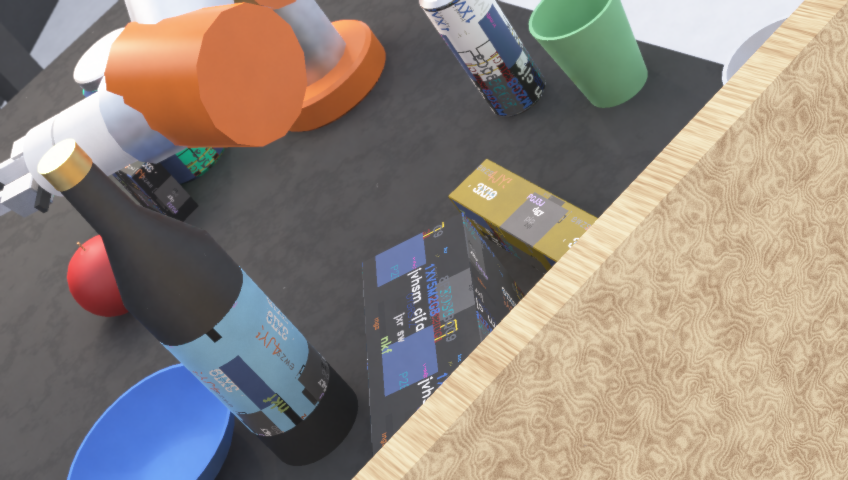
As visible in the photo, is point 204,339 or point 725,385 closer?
point 725,385

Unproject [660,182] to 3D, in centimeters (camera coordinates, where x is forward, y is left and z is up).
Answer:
(54.4, -9.3, 2.3)

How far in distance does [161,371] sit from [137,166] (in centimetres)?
27.2

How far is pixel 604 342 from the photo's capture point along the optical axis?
1.785 feet

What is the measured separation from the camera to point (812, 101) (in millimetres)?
565

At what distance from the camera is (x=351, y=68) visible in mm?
1323

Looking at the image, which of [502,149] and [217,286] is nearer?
[217,286]

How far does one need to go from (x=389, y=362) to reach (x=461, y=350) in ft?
0.183

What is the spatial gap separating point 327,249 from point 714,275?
0.667 metres

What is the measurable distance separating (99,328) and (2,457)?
0.488ft

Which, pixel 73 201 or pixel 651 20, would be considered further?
pixel 651 20

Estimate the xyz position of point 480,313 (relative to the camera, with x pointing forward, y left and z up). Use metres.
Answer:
(0.892, -0.037, -0.048)

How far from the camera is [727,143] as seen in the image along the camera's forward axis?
547mm

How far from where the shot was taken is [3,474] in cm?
123.2

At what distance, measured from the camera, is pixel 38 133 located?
1040 millimetres

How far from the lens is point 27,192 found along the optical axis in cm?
105.0

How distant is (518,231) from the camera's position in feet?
3.314
